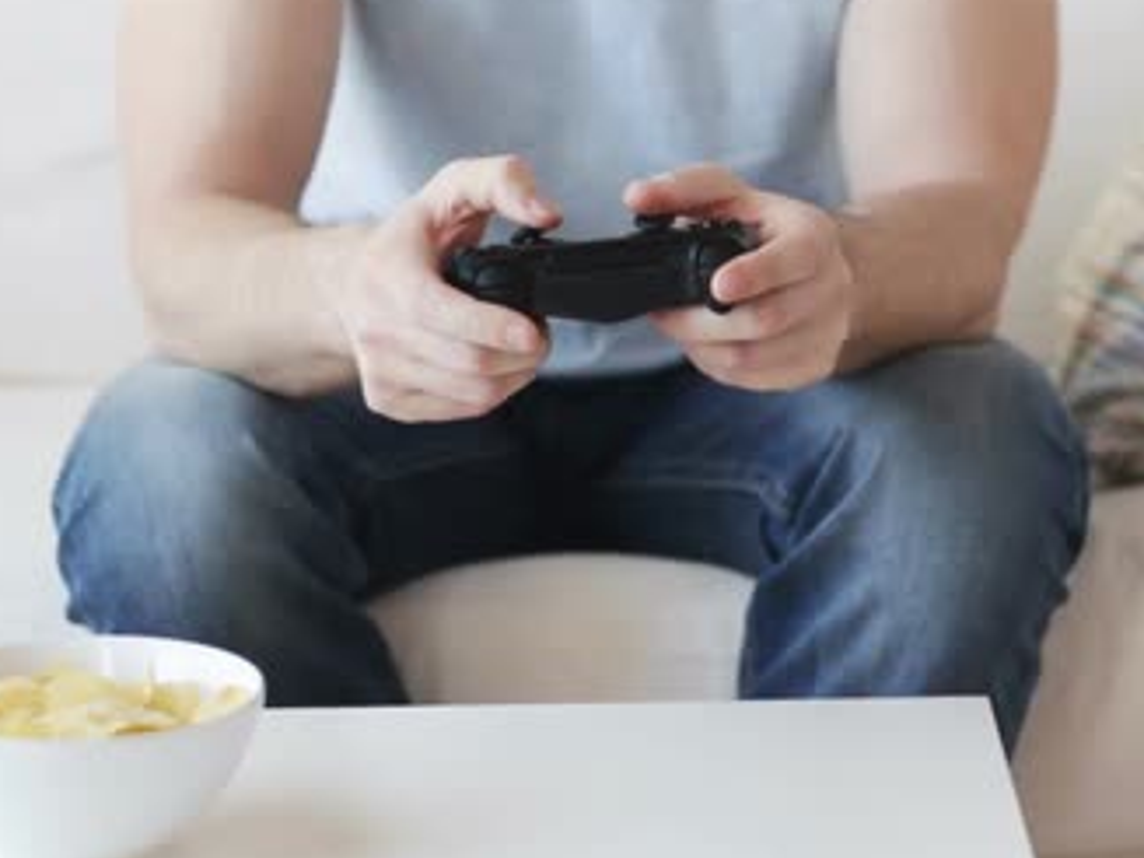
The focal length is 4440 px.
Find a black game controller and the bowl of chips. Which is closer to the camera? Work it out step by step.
Black game controller: at (603, 271), depth ≈ 214.7 cm
Bowl of chips: at (71, 744), depth ≈ 193.1 cm
Comparison: 193.1 < 214.7
Answer: bowl of chips
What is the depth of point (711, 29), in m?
2.613
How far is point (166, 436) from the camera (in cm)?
239.4
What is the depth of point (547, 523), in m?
2.591
